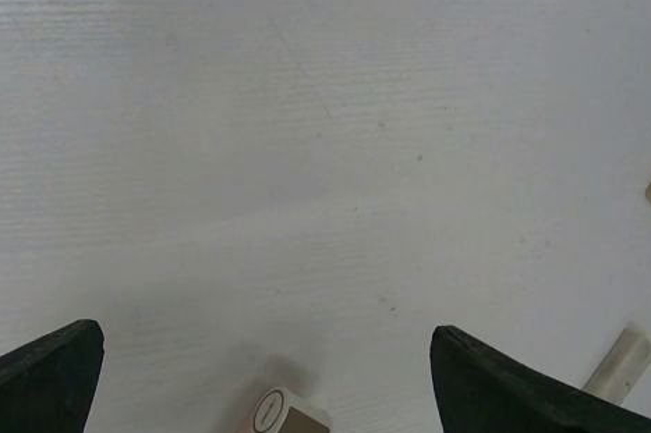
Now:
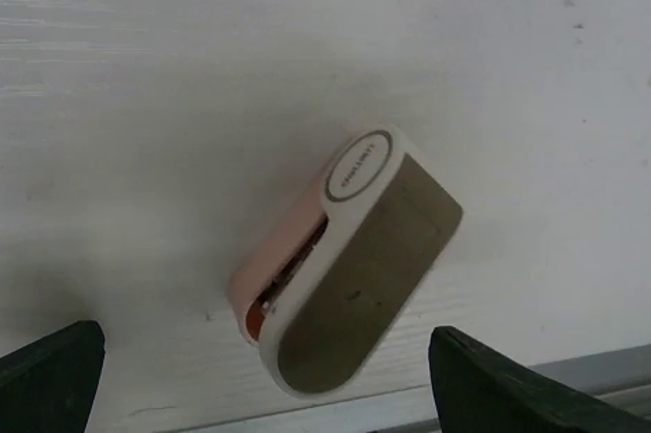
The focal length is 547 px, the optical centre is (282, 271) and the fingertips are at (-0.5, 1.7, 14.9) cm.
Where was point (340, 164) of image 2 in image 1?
[260, 409]
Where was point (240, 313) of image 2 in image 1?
out of view
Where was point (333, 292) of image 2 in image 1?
out of view
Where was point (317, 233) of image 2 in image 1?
out of view
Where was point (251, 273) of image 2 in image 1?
out of view
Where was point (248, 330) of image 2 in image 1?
out of view
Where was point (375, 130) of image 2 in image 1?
[276, 389]
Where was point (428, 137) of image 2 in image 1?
[317, 379]
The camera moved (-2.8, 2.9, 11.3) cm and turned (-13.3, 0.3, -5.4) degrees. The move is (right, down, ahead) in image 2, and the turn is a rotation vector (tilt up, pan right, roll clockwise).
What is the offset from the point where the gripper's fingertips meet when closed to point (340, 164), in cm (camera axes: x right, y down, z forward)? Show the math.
In image 1: (260, 409)
Lens distortion: small
Corrected for the turn = (260, 409) rotated by (13.3, -0.3, 5.4) degrees = (251, 277)
Parallax in y = 277 - 164 = 113 px
Pixels from centre = 277 - 271 = 6 px
Depth = (focal length × move down - pixels from centre × move ahead) / parallax = (547 × 2.9 - 6 × 11.3) / 113 = (1586.3 - 67.8) / 113 = 1518.5 / 113 = 13.4 cm
Right of the camera = (x - centre x) × depth / focal length = (340 - 282) × 13.4 / 547 = 1.4 cm
Down from the camera = (y - centre y) × depth / focal length = (164 - 271) × 13.4 / 547 = -2.6 cm
From the fingertips = (right, down, depth) - fingertips = (1.4, -2.6, 13.4) - (-0.5, 1.7, 14.9) = (1.9, -4.3, -1.5) cm
Between the fingers? no
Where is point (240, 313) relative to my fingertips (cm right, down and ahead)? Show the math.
In image 1: out of view, so can't triangulate
Depth ≈ 14.6 cm
Right of the camera = (x - centre x) × depth / focal length = (240 - 282) × 14.6 / 547 = -1.1 cm
Down from the camera = (y - centre y) × depth / focal length = (313 - 271) × 14.6 / 547 = 1.1 cm
From the fingertips = (right, down, depth) - fingertips = (-1.1, 1.1, 14.6) - (-0.5, 1.7, 14.9) = (-0.6, -0.6, -0.3) cm
Between the fingers? yes
